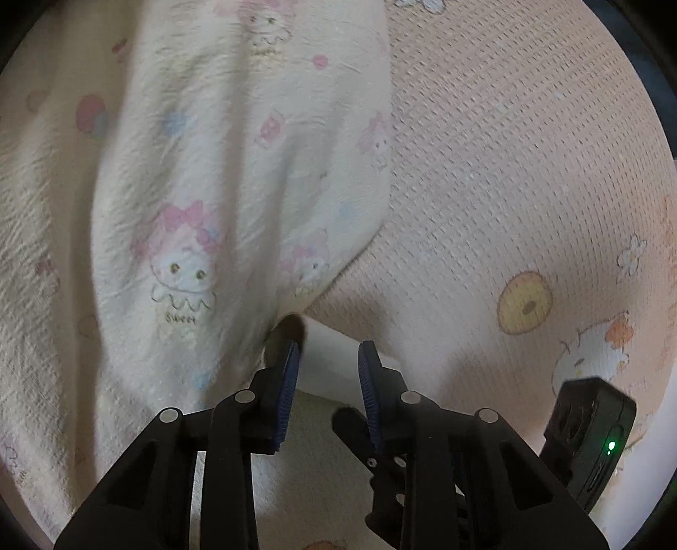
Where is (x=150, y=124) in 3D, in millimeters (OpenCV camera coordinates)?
(-47, -40, 46)

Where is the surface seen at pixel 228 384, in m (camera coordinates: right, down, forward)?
(-0.048, 0.047, 0.105)

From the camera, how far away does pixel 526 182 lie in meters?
0.136

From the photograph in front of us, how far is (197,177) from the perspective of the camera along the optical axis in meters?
0.062

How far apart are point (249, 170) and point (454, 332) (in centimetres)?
19.3

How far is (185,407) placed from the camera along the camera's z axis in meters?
0.085

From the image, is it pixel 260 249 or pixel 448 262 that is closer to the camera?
pixel 260 249

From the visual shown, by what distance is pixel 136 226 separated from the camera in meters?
0.056

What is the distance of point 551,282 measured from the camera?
0.159 metres

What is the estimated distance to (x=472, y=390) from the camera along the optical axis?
0.708 ft

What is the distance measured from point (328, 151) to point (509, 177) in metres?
0.129

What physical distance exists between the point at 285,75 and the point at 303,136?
0.026m

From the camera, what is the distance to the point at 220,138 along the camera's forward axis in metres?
0.062

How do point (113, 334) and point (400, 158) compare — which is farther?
point (400, 158)

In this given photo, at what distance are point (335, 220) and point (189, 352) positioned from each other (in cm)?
9.3

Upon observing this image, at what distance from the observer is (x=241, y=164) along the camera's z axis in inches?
2.84

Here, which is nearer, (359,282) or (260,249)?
(260,249)

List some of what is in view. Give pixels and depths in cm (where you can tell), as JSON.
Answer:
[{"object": "cream printed cloth", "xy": [191, 191], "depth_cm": 6.2}, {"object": "white paper roll", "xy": [334, 372], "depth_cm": 13.6}, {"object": "peach cartoon blanket", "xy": [508, 169], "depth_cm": 13.8}, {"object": "green light", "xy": [611, 446]}]
